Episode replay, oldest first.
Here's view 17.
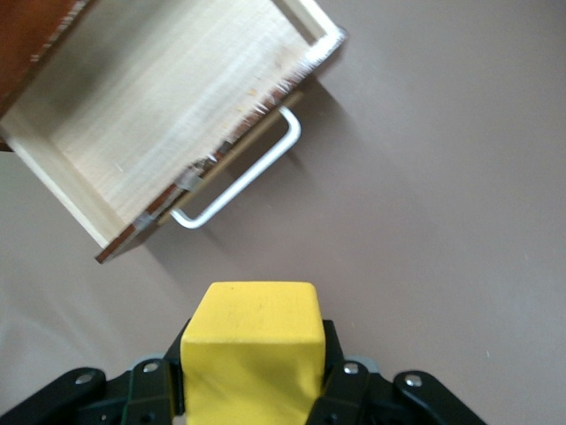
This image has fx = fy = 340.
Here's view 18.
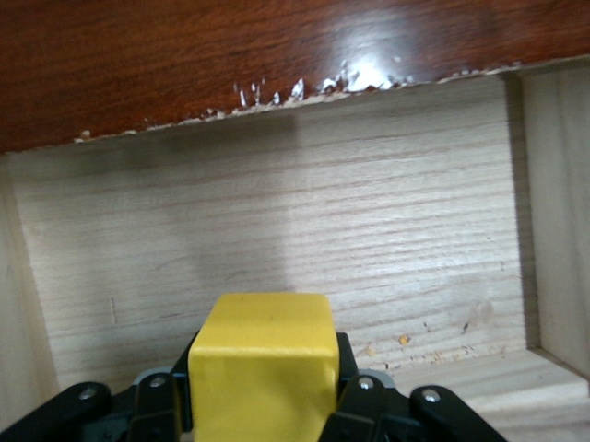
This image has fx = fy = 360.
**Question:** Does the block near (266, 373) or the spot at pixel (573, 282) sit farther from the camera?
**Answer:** spot at pixel (573, 282)

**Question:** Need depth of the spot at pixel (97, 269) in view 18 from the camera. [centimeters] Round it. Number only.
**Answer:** 21

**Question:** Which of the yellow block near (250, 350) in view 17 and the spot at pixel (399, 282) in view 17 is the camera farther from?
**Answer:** spot at pixel (399, 282) in view 17

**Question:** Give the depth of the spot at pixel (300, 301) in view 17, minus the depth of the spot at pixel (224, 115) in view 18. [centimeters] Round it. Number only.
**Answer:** 2

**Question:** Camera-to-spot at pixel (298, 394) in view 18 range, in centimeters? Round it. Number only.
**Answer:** 12

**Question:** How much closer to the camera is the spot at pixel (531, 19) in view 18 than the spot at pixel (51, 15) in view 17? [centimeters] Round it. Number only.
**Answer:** 18

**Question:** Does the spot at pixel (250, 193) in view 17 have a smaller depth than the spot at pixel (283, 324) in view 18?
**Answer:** No.

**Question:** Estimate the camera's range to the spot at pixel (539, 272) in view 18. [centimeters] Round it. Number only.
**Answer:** 21

